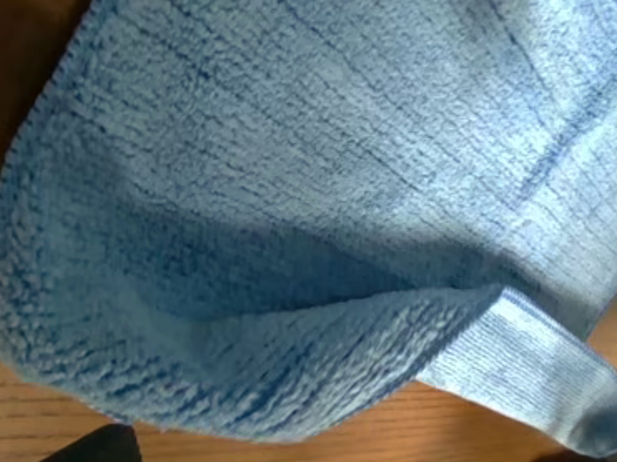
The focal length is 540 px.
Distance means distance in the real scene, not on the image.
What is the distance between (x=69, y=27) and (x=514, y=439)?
0.34 metres

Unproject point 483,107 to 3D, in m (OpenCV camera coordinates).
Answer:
(0.055, -0.039, 0.167)

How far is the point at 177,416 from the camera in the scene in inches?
5.49

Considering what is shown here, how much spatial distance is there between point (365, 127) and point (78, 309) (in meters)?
0.09

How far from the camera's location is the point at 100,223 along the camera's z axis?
5.07 inches

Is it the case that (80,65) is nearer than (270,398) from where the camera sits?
Yes

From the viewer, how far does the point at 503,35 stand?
15.6 centimetres

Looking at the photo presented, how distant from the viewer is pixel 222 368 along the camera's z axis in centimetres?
14.5

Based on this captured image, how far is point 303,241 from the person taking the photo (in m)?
0.16

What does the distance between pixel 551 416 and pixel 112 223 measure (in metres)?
0.23

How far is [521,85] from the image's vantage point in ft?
0.56

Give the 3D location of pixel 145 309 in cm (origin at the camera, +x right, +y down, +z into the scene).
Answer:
(-4.0, 2.0, 14.0)

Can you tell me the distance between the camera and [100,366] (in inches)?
5.04

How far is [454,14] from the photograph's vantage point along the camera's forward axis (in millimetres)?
145

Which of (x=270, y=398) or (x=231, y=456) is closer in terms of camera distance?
(x=270, y=398)

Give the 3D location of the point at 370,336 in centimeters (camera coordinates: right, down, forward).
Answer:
(1.9, 3.2, 16.2)

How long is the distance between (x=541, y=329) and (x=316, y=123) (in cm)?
13.8

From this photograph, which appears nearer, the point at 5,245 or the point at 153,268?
the point at 5,245

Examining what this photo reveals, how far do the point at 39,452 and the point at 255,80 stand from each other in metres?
0.12

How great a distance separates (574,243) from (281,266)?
149mm

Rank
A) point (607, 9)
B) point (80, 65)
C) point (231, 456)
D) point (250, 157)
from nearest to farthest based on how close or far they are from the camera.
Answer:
point (80, 65)
point (250, 157)
point (607, 9)
point (231, 456)

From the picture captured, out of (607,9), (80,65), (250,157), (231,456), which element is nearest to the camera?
(80,65)

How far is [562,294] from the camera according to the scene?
0.26m
